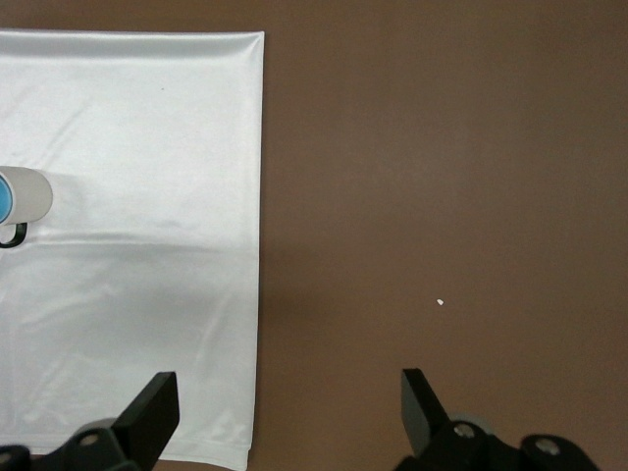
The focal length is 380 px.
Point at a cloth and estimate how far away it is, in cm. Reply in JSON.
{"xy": [131, 284], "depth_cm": 62.4}
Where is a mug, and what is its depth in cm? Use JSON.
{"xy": [25, 188], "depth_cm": 55.5}
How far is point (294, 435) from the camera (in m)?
0.641
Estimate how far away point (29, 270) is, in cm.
62.6
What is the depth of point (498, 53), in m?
0.569
